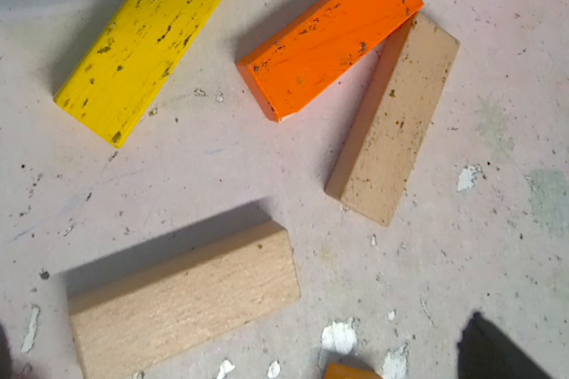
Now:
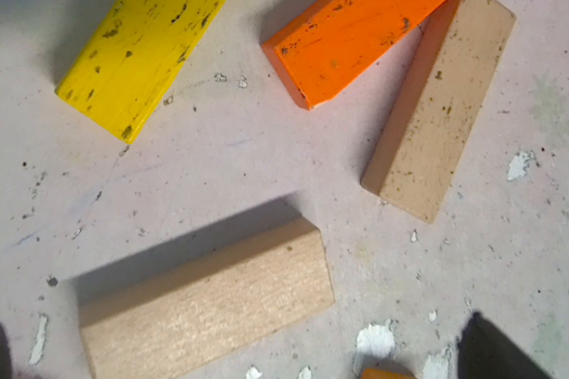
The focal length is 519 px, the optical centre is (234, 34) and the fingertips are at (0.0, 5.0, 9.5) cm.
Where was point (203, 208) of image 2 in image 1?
[182, 210]
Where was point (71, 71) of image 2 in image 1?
[68, 82]
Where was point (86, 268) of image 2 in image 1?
[76, 263]
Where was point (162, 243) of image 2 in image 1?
[145, 241]
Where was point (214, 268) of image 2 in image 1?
[192, 262]
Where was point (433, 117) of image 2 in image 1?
[388, 130]
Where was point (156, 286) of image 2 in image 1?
[139, 279]
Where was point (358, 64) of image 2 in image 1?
[321, 82]
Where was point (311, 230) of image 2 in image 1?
[280, 230]
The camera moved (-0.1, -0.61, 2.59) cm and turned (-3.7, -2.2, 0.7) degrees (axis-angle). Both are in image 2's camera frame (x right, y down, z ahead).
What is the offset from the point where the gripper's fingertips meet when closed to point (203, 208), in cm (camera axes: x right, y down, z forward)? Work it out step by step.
Match in image 1: (182, 210)
Lens distortion: small
Without the rotation = (182, 210) rotated by (3.7, 2.2, -0.7) degrees = (205, 173)
Shift in y = 173 - 208 = -35 px
Pixels from centre = 173 - 34 = 139 px
Depth = (focal length · move down - pixels from centre · move ahead) / shift = (519 · (-0.61) - 139 · 2.59) / (-35) = (-316.59 - 360.01) / (-35) = -676.6 / (-35) = 19.3 cm
Right of the camera ≈ -1.1 cm
Down from the camera ≈ 6.0 cm
From the fingertips = (right, down, depth) - fingertips = (-1.1, 6.0, 19.3) - (0.0, 5.0, 9.5) = (-1.1, 1.0, 9.8) cm
Between the fingers? no
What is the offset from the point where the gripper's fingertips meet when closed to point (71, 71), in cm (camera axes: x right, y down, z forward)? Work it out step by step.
Match in image 1: (68, 82)
Lens distortion: small
Without the rotation = (68, 82) rotated by (3.7, 2.2, -0.7) degrees = (91, 50)
Shift in y = 50 - 71 = -21 px
Pixels from centre = 50 - 34 = 16 px
Depth = (focal length · move down - pixels from centre · move ahead) / shift = (519 · (-0.61) - 16 · 2.59) / (-21) = (-316.59 - 41.44) / (-21) = -358.03 / (-21) = 17.0 cm
Right of the camera = (x - centre x) · depth / focal length = (71 - 234) · 17.0 / 519 = -5.3 cm
Down from the camera = (y - centre y) · depth / focal length = (71 - 34) · 17.0 / 519 = 1.2 cm
From the fingertips = (right, down, depth) - fingertips = (-5.3, 1.2, 17.0) - (0.0, 5.0, 9.5) = (-5.3, -3.8, 7.5) cm
Between the fingers? no
